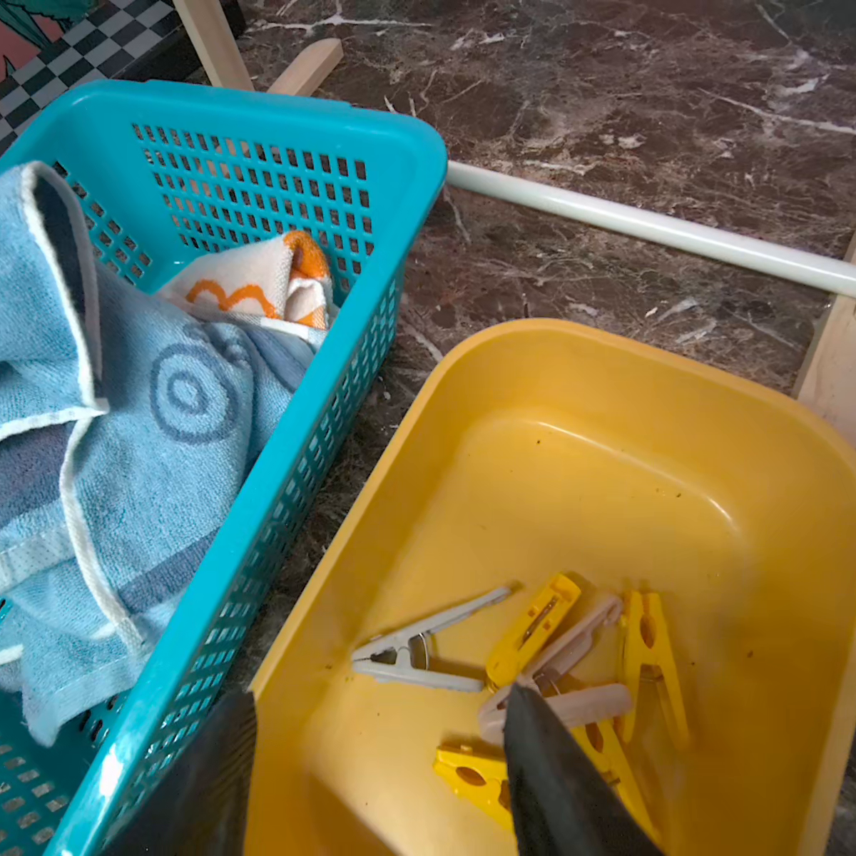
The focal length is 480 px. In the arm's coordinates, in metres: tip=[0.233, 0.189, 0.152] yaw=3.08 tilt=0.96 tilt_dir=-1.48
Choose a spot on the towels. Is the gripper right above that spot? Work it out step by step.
Towels: pixel (138, 444)
Spot straight below the gripper: (438, 711)
Offset right in the picture ≈ -0.113 m
Offset up in the picture ≈ 0.092 m
Picture right, in the arm's axes = (cos(yaw), sin(yaw)) = (cos(3.08), sin(3.08)) = (-0.998, 0.062)
Picture up, in the arm's axes = (-sin(yaw), cos(yaw)) = (-0.062, -0.998)
Move = offset right × picture right + offset up × picture up = -0.113 × (-0.998, 0.062) + 0.092 × (-0.062, -0.998) = (0.107, -0.099) m
New position = tip + move = (0.233, 0.189) + (0.107, -0.099) = (0.340, 0.090) m
Distance to move = √(0.107² + (-0.099)²) = 0.146 m
Lined up (within 0.02 m)? 0.146 ≥ 0.02, so no
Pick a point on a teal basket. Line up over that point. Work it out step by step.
Teal basket: pixel (259, 112)
Spot straight below the gripper: (438, 711)
Offset right in the picture ≈ -0.062 m
Offset up in the picture ≈ 0.240 m
Picture right, in the arm's axes = (cos(yaw), sin(yaw)) = (cos(3.08), sin(3.08)) = (-0.998, 0.062)
Picture up, in the arm's axes = (-sin(yaw), cos(yaw)) = (-0.062, -0.998)
Move = offset right × picture right + offset up × picture up = -0.062 × (-0.998, 0.062) + 0.240 × (-0.062, -0.998) = (0.047, -0.243) m
New position = tip + move = (0.233, 0.189) + (0.047, -0.243) = (0.280, -0.054) m
Distance to move = √(0.047² + (-0.243)²) = 0.248 m
Lined up before moving (within 0.02 m)? 0.248 ≥ 0.02, so no
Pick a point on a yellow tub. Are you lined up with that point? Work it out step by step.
Yellow tub: pixel (619, 458)
Spot straight below the gripper: (438, 711)
Offset right in the picture ≈ 0.095 m
Offset up in the picture ≈ 0.102 m
Picture right, in the arm's axes = (cos(yaw), sin(yaw)) = (cos(3.08), sin(3.08)) = (-0.998, 0.062)
Picture up, in the arm's axes = (-sin(yaw), cos(yaw)) = (-0.062, -0.998)
Move = offset right × picture right + offset up × picture up = 0.095 × (-0.998, 0.062) + 0.102 × (-0.062, -0.998) = (-0.101, -0.096) m
New position = tip + move = (0.233, 0.189) + (-0.101, -0.096) = (0.132, 0.093) m
Distance to move = √((-0.101)² + (-0.096)²) = 0.139 m
Lined up (within 0.02 m)? 0.139 ≥ 0.02, so no
